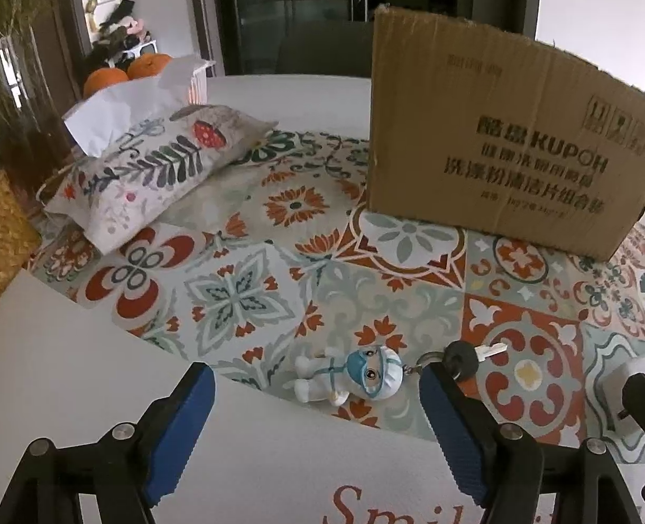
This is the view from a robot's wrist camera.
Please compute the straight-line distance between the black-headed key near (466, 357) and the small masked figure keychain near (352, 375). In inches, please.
Around 3 inches.
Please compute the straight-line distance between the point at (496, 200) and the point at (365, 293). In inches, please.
Around 5 inches.
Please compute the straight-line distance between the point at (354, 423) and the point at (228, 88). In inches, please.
Around 24 inches.
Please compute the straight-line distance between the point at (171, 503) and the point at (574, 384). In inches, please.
Around 9 inches.
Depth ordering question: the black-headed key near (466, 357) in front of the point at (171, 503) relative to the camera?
no
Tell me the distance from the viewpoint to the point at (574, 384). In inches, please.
The depth is 6 inches.
